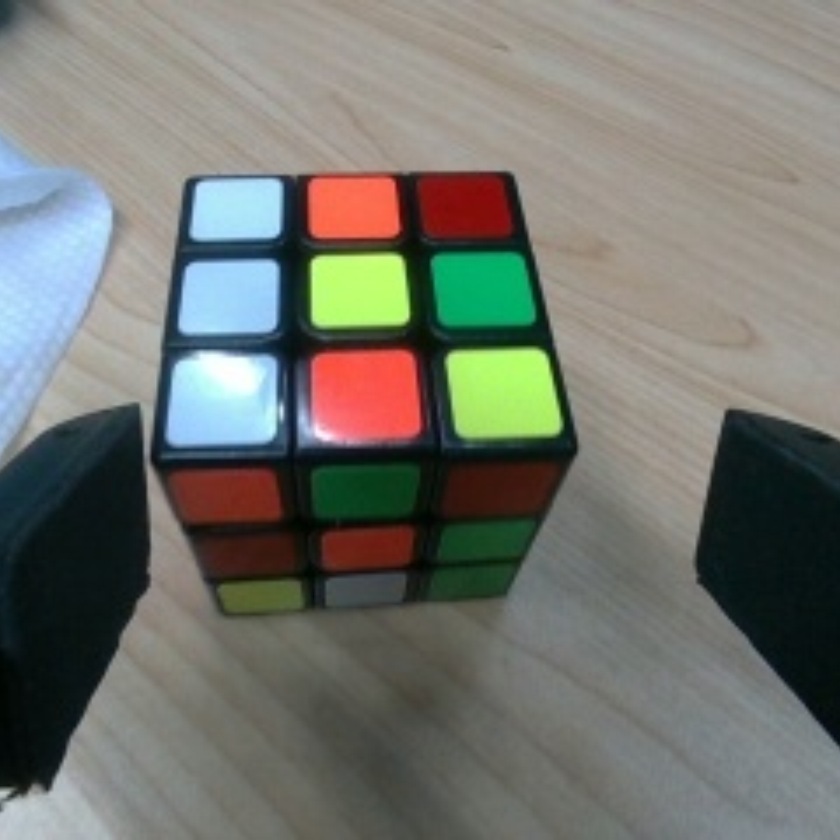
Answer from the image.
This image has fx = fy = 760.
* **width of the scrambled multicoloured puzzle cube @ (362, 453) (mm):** 48
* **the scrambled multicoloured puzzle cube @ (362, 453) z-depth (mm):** 100
